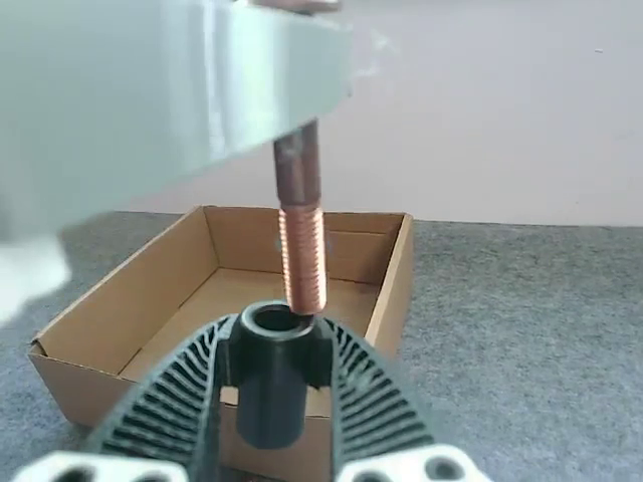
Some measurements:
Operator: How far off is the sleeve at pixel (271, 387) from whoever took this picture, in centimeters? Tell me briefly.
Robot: Roughly 11 cm.
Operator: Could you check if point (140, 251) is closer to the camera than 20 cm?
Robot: No.
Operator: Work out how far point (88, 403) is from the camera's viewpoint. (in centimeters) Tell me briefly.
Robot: About 25 cm from the camera.
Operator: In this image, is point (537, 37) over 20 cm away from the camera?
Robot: Yes.
